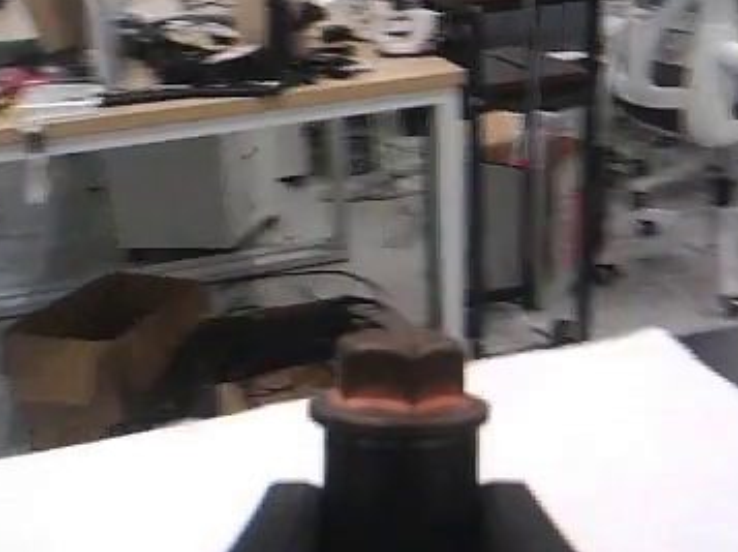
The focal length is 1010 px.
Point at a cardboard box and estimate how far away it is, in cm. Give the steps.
Pixel: (81, 360)
Edge pixels: (16, 400), (208, 304)
Size in pixels = sqrt((208 - 16)^2 + (400 - 304)^2) = 215 px
True size: about 43.3 cm
Depth = focal length * true size / size in pixels = 1010 * 43.3 / 215 = 203.4 cm
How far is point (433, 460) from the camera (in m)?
0.106
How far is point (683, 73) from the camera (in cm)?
240.9
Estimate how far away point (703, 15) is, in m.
2.291
